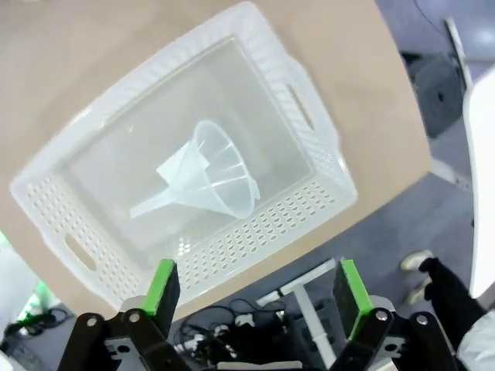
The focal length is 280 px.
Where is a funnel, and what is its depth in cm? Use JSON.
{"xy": [205, 174], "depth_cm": 31.4}
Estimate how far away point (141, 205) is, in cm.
31.2
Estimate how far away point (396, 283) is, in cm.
169.7
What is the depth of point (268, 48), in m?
0.220
